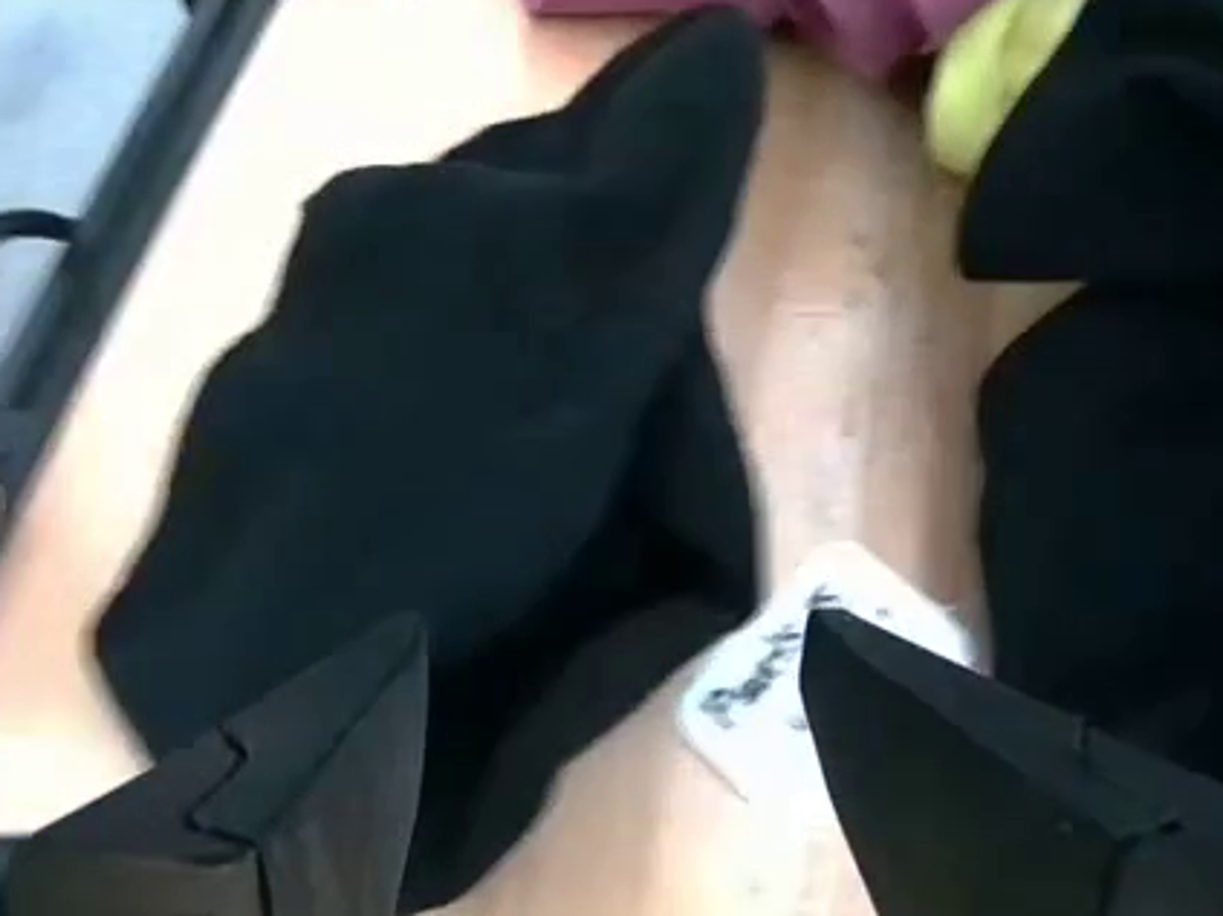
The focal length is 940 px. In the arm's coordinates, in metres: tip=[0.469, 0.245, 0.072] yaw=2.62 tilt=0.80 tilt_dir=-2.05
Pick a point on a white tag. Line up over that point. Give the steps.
White tag: at (738, 709)
Going straight down, the gripper lands at: (603, 707)
Error right in the image ≈ 0.026 m
Error up in the image ≈ 0.007 m
Image right, in the arm's axes = (cos(yaw), sin(yaw)) = (cos(2.62), sin(2.62)) = (-0.867, 0.498)
Image up, in the arm's axes = (-sin(yaw), cos(yaw)) = (-0.498, -0.867)
Move = error right × image right + error up × image up = 0.026 × (-0.867, 0.498) + 0.007 × (-0.498, -0.867) = (-0.026, 0.007) m
New position = tip + move = (0.469, 0.245) + (-0.026, 0.007) = (0.443, 0.252) m
Distance to move = √((-0.026)² + 0.007²) = 0.027 m
Lined up to begin with (within 0.02 m)? 0.027 ≥ 0.02, so no
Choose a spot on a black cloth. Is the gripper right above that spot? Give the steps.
Black cloth: at (464, 458)
Going straight down, the gripper lands at: (603, 707)
Error right in the image ≈ -0.020 m
Error up in the image ≈ 0.036 m
Image right, in the arm's axes = (cos(yaw), sin(yaw)) = (cos(2.62), sin(2.62)) = (-0.867, 0.498)
Image up, in the arm's axes = (-sin(yaw), cos(yaw)) = (-0.498, -0.867)
Move = error right × image right + error up × image up = -0.020 × (-0.867, 0.498) + 0.036 × (-0.498, -0.867) = (-0.001, -0.041) m
New position = tip + move = (0.469, 0.245) + (-0.001, -0.041) = (0.468, 0.204) m
Distance to move = √((-0.001)² + (-0.041)²) = 0.041 m
Lined up (within 0.02 m)? 0.041 ≥ 0.02, so no
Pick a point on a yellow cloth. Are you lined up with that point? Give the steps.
Yellow cloth: at (1001, 47)
Going straight down, the gripper lands at: (603, 707)
Error right in the image ≈ 0.082 m
Error up in the image ≈ 0.126 m
Image right, in the arm's axes = (cos(yaw), sin(yaw)) = (cos(2.62), sin(2.62)) = (-0.867, 0.498)
Image up, in the arm's axes = (-sin(yaw), cos(yaw)) = (-0.498, -0.867)
Move = error right × image right + error up × image up = 0.082 × (-0.867, 0.498) + 0.126 × (-0.498, -0.867) = (-0.134, -0.068) m
New position = tip + move = (0.469, 0.245) + (-0.134, -0.068) = (0.335, 0.177) m
Distance to move = √((-0.134)² + (-0.068)²) = 0.150 m
Lined up (within 0.02 m)? 0.150 ≥ 0.02, so no
